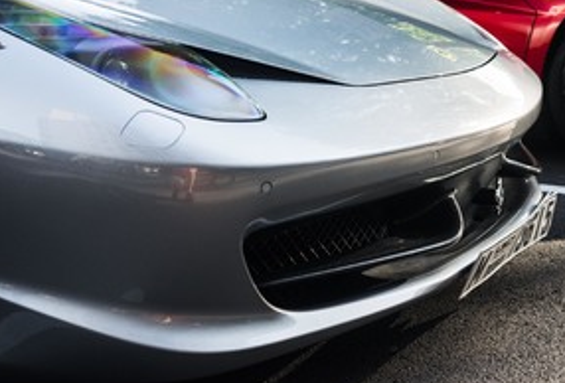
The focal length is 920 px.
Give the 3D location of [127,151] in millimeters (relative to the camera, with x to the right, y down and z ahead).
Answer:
(-269, -73, 1661)

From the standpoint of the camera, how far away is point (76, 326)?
1716mm

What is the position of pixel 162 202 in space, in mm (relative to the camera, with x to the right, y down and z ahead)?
(-208, 17, 1669)

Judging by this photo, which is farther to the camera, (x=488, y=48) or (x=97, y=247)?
(x=488, y=48)

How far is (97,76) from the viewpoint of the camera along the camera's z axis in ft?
5.74

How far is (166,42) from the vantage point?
193cm

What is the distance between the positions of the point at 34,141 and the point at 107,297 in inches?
12.0

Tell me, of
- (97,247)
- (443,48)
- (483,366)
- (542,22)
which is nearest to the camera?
(97,247)

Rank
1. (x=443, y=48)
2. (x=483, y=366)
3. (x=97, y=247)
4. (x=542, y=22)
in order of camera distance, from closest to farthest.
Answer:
1. (x=97, y=247)
2. (x=483, y=366)
3. (x=443, y=48)
4. (x=542, y=22)

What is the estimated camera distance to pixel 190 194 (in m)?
1.67

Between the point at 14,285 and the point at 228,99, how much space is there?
51 centimetres

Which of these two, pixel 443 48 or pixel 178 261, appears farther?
pixel 443 48

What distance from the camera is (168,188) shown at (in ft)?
5.46

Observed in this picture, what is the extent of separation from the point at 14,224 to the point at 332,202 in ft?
1.90

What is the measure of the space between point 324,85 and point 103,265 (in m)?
0.60

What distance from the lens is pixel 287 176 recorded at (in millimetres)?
1734

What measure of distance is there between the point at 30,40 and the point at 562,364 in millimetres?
1351

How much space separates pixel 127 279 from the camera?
67.4 inches

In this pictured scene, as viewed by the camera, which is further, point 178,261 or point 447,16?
point 447,16

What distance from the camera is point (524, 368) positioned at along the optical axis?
6.92 feet

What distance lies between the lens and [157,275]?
172cm

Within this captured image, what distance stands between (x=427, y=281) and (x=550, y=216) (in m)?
0.63

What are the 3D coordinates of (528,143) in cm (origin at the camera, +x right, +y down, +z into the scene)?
(120, -23, 443)
